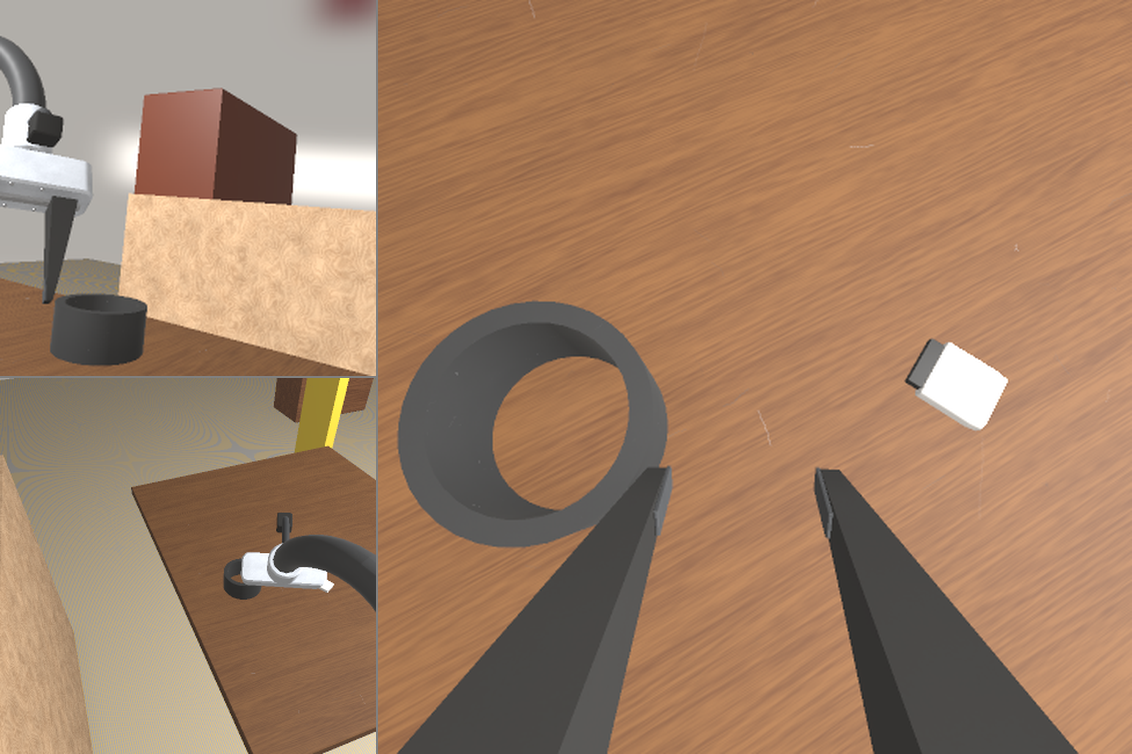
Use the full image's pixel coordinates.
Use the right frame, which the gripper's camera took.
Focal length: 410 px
[request] what is distance of the plug located at (956, 383) to the camera
(a) 21cm
(b) 13cm
[reply] a
[request] Does the camera see the spot at pixel (812, 3) from a shorter distance than the spot at pixel (588, 120)?
(a) Yes
(b) No
[reply] b
[request] Is the spot at pixel (699, 199) less than 40cm out from the lens?
(a) Yes
(b) No
[reply] a
[request] the camera and the spot at pixel (568, 10) less than 16cm apart?
(a) Yes
(b) No
[reply] b
[request] I'd like the distance from the camera to the spot at pixel (659, 26).
(a) 27cm
(b) 16cm
(c) 10cm
(d) 6cm
[reply] a
